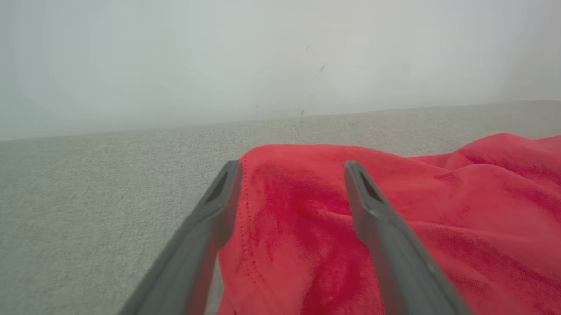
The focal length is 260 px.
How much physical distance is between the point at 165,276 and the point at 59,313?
12.7 centimetres

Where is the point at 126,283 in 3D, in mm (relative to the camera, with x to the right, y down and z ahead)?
(-90, 74, 144)

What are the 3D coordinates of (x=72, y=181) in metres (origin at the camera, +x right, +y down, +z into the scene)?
(-0.171, 0.020, 0.204)

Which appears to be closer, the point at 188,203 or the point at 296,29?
the point at 188,203

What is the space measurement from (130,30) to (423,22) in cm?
48.7

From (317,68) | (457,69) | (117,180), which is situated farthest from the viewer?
(457,69)

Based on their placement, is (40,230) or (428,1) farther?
(428,1)

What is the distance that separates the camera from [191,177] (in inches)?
8.47

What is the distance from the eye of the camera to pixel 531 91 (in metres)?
0.62

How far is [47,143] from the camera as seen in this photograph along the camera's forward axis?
25.0 centimetres

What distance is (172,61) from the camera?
392 millimetres

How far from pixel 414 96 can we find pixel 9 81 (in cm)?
71.4

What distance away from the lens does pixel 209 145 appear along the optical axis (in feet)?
0.84

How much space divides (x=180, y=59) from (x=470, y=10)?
53.0 centimetres

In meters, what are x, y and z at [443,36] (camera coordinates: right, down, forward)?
(0.316, -0.235, 0.473)

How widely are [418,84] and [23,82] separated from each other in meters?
0.69

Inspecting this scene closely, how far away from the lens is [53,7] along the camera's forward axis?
31.5 cm

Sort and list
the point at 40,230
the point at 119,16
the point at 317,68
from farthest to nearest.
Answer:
the point at 317,68 > the point at 119,16 > the point at 40,230

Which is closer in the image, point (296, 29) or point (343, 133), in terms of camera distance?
point (343, 133)

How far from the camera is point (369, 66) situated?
0.48 meters

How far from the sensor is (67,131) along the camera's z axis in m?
0.41

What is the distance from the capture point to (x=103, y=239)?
0.17 metres

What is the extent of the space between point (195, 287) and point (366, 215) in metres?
0.05
